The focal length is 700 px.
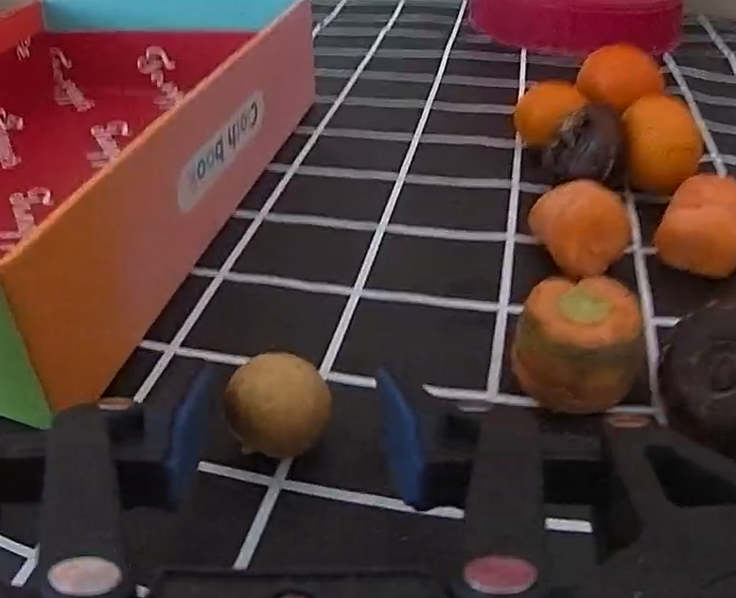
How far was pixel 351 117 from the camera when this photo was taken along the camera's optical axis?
33.0 cm

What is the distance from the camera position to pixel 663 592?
0.056 meters

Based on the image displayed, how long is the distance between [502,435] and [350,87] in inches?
12.03

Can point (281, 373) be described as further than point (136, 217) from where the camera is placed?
No

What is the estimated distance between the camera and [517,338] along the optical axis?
0.183 m

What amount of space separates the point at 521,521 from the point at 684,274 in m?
0.178

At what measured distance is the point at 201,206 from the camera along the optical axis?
9.06 inches

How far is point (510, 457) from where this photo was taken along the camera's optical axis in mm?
84

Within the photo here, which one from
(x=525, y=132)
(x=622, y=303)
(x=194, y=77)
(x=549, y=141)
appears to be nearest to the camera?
(x=622, y=303)

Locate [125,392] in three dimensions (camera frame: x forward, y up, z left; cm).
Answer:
(18.8, -2.7, 6.7)

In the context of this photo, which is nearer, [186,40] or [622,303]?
[622,303]

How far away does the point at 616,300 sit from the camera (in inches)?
6.92

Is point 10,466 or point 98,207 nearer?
point 10,466

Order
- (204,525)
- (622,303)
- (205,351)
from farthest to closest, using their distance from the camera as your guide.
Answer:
(205,351)
(622,303)
(204,525)

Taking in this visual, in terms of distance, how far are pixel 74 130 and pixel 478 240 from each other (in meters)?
0.214

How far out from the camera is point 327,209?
26.3 centimetres

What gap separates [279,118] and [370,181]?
5.1 centimetres

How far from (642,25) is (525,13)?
7.4cm

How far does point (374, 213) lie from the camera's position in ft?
0.854

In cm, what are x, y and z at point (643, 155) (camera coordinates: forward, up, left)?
(24.6, 5.1, -10.4)

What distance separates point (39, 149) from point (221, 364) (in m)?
0.184

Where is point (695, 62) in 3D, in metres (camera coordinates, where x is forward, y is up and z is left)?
(0.383, 0.137, -0.206)

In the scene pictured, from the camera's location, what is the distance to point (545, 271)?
0.228 m
